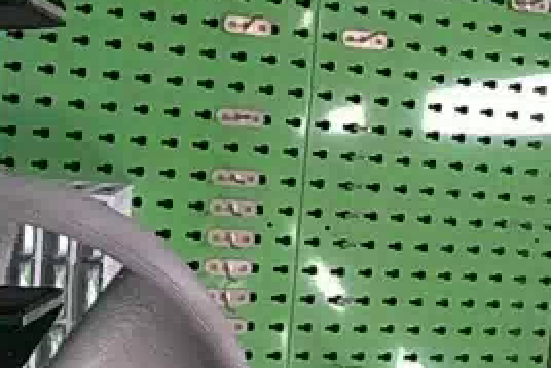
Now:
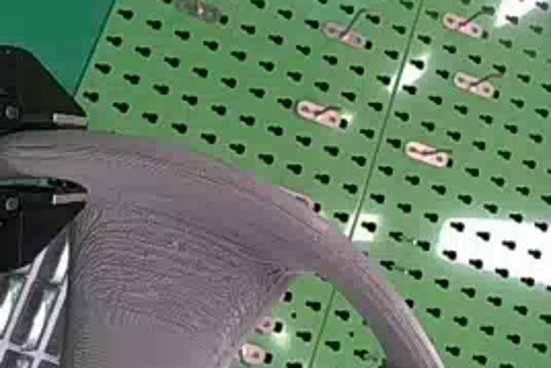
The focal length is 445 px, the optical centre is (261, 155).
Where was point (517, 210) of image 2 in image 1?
[463, 75]
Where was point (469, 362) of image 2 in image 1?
[442, 226]
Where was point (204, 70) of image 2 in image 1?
[119, 10]
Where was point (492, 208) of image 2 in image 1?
[439, 79]
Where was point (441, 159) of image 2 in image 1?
[380, 41]
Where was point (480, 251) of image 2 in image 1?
[434, 123]
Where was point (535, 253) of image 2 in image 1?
[487, 112]
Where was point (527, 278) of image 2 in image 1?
[483, 137]
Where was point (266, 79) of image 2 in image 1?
[185, 2]
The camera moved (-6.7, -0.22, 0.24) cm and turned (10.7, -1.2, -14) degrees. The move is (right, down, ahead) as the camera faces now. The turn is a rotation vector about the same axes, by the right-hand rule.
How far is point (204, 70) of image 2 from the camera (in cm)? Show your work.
Match in image 1: (119, 10)
Lens distortion: small
With the camera's turn undone = (119, 10) rotated by (-10.7, 1.2, 14) degrees = (163, 71)
Parallax in x = 163 - 204 = -41 px
Pixels from centre = 163 - 261 = -98 px
Depth = (focal length * move right - pixels from centre * move ahead) / parallax = (445 * (-6.7) - (-98) * 0.24) / (-41) = (-2981.5 - (-23.52)) / (-41) = -2957.98 / (-41) = 72.1 cm
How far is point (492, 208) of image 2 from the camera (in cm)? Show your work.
Match in image 1: (439, 79)
Lens distortion: small
With the camera's turn undone = (439, 79) rotated by (-10.7, 1.2, 14) degrees = (452, 208)
Parallax in x = 452 - 492 = -40 px
Pixels from centre = 452 - 261 = 191 px
Depth = (focal length * move right - pixels from centre * move ahead) / parallax = (445 * (-6.7) - 191 * 0.24) / (-40) = (-2981.5 - 45.84) / (-40) = -3027.34 / (-40) = 75.7 cm
